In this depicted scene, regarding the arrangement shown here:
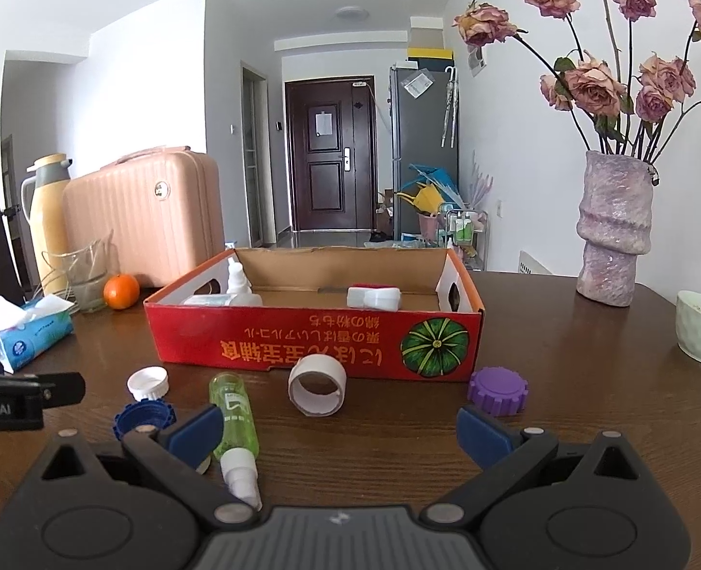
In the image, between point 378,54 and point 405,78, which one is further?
point 378,54

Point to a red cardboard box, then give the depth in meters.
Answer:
(291,346), 0.316 meters

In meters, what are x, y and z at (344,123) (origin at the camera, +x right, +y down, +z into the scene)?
(-0.062, -2.139, 4.432)

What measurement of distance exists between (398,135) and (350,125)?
1.845m

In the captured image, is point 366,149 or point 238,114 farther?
point 366,149

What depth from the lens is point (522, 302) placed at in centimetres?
48.9

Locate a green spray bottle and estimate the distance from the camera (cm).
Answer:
[236,420], 22.4 cm

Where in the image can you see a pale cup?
(699, 326)

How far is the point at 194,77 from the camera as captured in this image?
233.8cm

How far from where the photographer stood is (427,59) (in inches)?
104.86

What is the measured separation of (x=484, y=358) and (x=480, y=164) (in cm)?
211.4

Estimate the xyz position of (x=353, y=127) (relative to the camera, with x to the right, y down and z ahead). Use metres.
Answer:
(0.051, -2.084, 4.442)

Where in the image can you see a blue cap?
(142, 416)

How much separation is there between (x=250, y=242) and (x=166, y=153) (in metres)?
3.242

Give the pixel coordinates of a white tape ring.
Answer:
(317,384)

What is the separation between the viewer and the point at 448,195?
2.295 meters

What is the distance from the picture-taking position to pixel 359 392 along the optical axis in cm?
30.2

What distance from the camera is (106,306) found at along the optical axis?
522mm

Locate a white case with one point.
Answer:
(372, 296)

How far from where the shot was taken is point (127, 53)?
2253 millimetres

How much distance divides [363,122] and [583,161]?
155.95 inches

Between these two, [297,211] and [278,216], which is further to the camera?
[297,211]

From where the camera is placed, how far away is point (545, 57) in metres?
0.997
